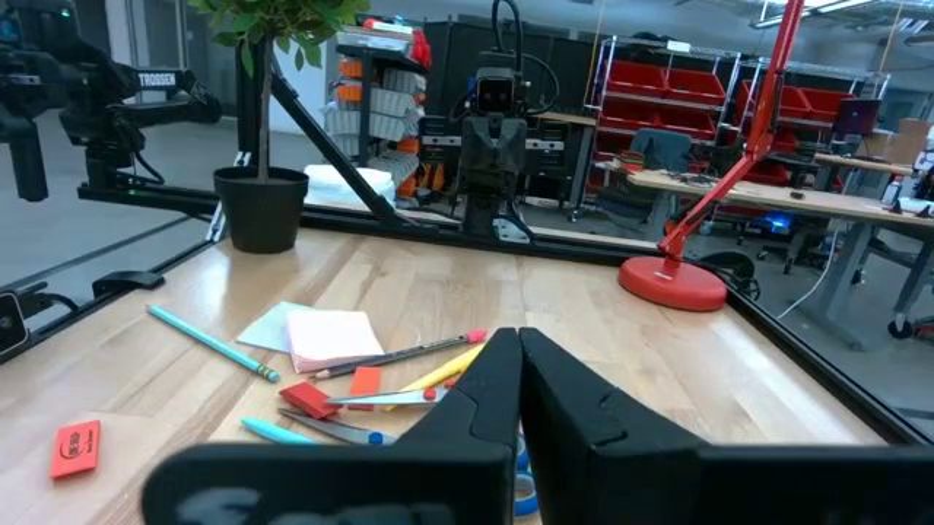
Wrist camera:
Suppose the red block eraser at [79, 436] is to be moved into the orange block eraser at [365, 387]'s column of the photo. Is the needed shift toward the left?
no
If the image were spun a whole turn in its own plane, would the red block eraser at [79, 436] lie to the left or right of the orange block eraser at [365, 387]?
left
